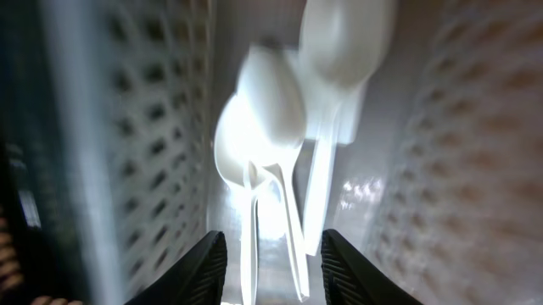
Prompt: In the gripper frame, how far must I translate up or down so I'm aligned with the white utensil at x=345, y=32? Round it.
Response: Up by 7 centimeters

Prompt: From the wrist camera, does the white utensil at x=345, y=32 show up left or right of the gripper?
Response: Right

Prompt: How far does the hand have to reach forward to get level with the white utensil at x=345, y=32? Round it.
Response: 8 centimeters

